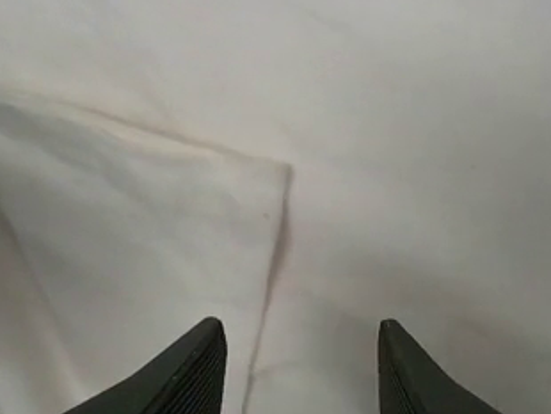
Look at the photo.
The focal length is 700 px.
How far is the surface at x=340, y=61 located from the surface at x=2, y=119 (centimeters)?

My estimate is 12.0 centimeters.

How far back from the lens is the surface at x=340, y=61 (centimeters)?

The camera is 18.1 centimeters from the surface at x=340, y=61.

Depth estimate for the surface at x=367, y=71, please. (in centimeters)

17.8 centimeters.

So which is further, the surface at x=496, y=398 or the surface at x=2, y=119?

Probably the surface at x=2, y=119.

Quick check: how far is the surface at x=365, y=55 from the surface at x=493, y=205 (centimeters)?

Close to 4.9 centimeters.

